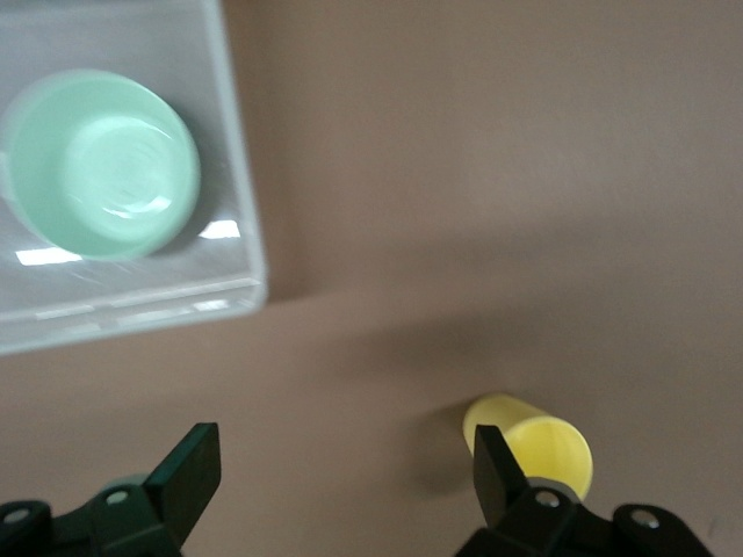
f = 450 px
[request] Would you disagree or agree that, from the camera's view, the yellow cup is not on the gripper's right?
[reply] disagree
[request] Does the right half of the photo contain more or less of the yellow cup than the left half?
[reply] more
[request] The mint-green bowl at (102, 165) should sit in the middle of the final image. Trimming is not allowed, only adding canvas: which side, right or left?
[reply] left
